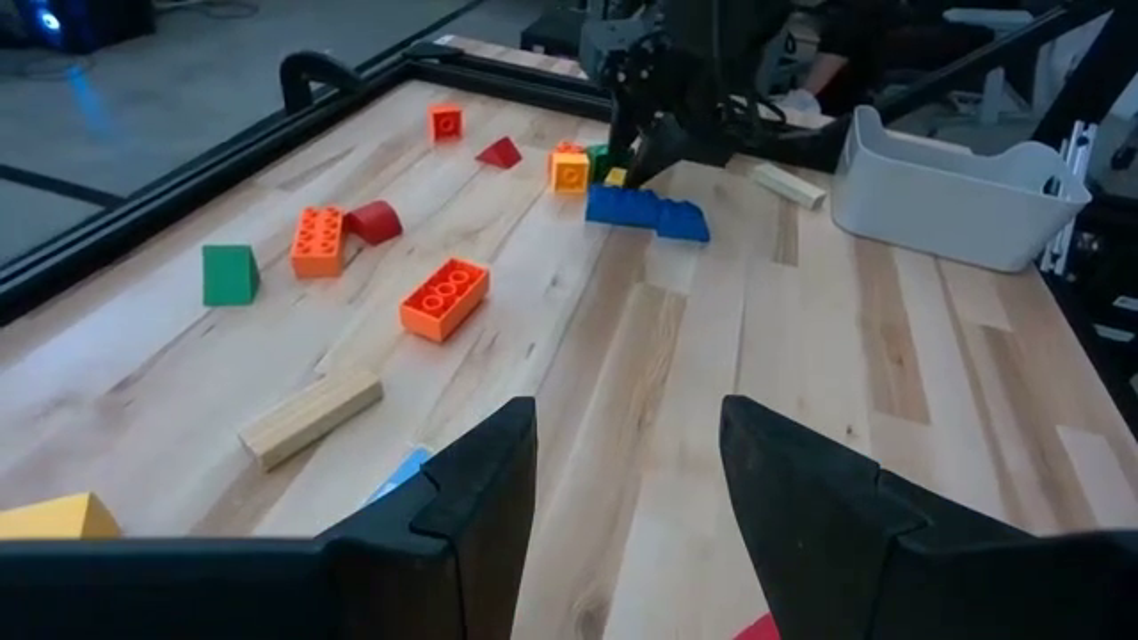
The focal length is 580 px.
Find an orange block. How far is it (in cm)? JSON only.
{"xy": [436, 308], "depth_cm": 37.7}
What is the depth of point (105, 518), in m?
0.258
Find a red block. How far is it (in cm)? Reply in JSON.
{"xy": [374, 221], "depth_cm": 45.7}
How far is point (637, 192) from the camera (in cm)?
52.6
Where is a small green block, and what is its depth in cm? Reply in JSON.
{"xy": [232, 276], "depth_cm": 39.1}
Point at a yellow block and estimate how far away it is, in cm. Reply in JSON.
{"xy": [73, 516], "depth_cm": 24.3}
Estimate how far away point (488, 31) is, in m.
3.838
